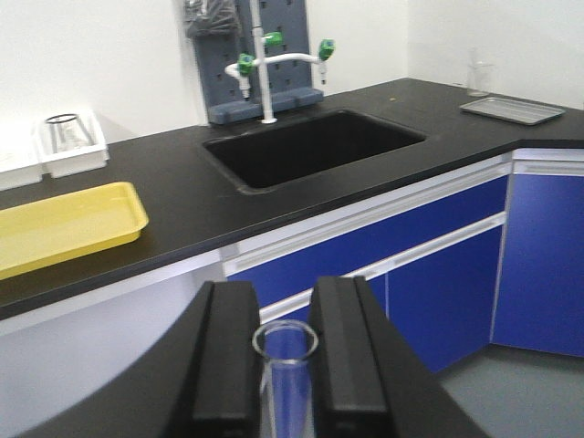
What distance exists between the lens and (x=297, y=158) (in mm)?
1449

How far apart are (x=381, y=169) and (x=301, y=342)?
0.945 metres

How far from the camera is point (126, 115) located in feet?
4.553

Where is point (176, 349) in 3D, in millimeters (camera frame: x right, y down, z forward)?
(-21, 29, 88)

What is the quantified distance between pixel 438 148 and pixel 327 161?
1.546 feet

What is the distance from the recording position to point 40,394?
1168 mm

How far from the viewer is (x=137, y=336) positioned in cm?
122.7

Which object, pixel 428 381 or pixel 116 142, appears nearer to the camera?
pixel 428 381

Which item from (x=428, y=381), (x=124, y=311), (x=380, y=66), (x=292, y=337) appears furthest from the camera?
(x=380, y=66)

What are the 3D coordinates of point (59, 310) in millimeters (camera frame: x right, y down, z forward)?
(-363, 180, 736)

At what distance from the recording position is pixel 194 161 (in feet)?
3.855

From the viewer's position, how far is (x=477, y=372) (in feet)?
4.681

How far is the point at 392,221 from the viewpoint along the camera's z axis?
103.2 cm

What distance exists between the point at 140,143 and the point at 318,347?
1358mm

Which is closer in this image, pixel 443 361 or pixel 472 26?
pixel 443 361

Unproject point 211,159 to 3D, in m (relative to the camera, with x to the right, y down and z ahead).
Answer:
(-0.188, -0.108, 1.183)

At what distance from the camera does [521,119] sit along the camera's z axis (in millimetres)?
1187

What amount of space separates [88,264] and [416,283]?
30.74 inches

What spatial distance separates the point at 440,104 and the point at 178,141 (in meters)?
0.819

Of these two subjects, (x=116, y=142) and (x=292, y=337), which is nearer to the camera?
(x=292, y=337)

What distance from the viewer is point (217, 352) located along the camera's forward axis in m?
0.092

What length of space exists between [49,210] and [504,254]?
3.825 feet

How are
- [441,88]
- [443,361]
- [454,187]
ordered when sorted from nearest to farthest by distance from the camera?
[454,187], [443,361], [441,88]
